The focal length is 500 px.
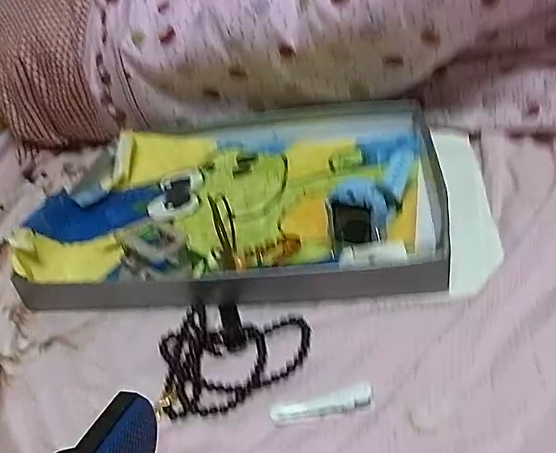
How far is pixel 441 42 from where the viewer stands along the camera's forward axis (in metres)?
0.424

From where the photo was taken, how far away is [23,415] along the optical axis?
11.25 inches

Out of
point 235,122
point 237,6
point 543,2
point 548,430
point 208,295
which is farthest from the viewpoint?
point 235,122

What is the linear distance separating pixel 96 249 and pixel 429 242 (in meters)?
0.294

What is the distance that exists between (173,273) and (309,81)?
239 millimetres

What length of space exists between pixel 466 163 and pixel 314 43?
18.5 centimetres

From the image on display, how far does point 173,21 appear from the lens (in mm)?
496

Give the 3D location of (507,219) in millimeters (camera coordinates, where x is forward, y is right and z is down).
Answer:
(359, 178, -7)

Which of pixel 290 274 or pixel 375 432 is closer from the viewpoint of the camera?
pixel 375 432

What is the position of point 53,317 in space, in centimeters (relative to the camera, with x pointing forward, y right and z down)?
(37.2, -18.4, 7.0)

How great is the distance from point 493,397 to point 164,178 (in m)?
0.402

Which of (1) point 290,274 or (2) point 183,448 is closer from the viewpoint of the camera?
(2) point 183,448

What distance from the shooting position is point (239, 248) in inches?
15.79

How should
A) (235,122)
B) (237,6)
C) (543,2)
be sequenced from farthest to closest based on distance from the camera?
1. (235,122)
2. (237,6)
3. (543,2)

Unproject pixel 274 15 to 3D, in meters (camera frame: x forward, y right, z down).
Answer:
(0.450, -0.009, -0.202)

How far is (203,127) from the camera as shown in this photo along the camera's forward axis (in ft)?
1.789

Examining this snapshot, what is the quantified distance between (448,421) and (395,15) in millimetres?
343

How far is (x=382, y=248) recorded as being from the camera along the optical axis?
306 millimetres

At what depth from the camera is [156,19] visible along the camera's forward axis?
19.96 inches

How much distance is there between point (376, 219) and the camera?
334 mm

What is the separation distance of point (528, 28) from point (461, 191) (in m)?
0.206

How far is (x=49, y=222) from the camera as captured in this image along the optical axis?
43.9 centimetres

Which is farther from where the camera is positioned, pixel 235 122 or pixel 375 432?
pixel 235 122
